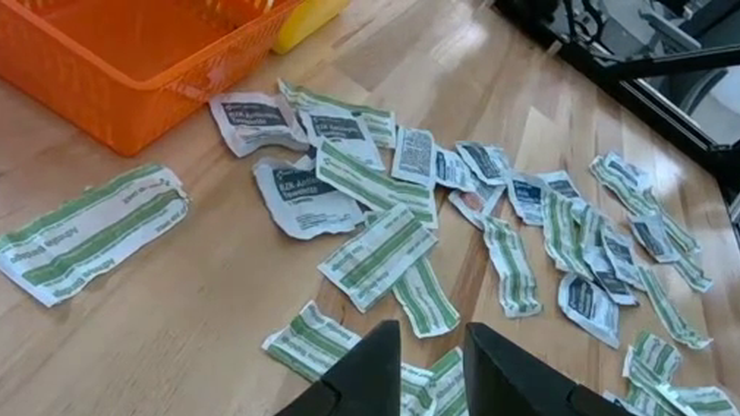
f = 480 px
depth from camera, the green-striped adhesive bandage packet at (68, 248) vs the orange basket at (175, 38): closer
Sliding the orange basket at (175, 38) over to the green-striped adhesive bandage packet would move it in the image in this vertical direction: down.
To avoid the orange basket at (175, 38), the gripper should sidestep right.
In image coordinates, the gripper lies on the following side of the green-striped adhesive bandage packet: right.
